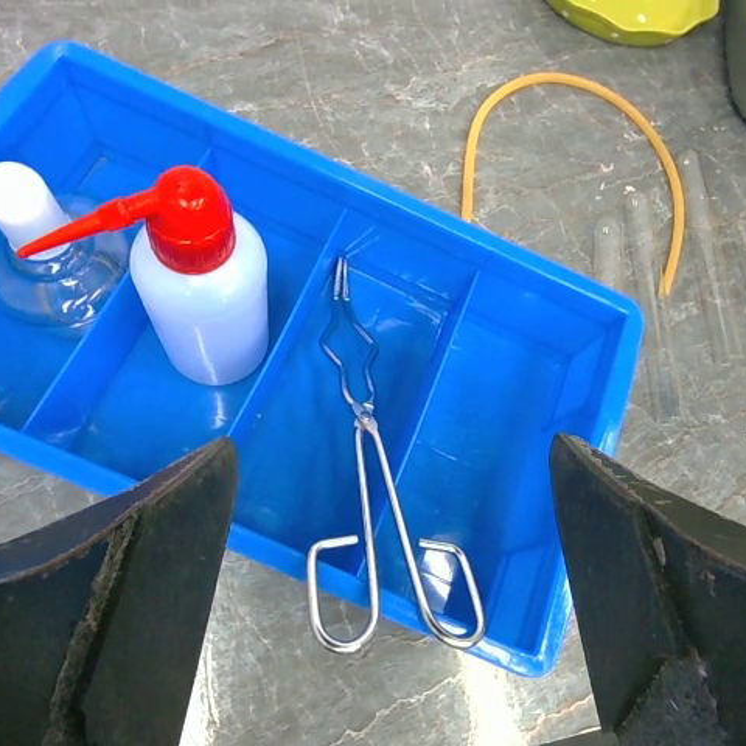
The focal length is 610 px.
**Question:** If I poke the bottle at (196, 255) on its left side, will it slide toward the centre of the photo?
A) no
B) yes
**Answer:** B)

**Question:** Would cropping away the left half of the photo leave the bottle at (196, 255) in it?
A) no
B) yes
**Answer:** A)

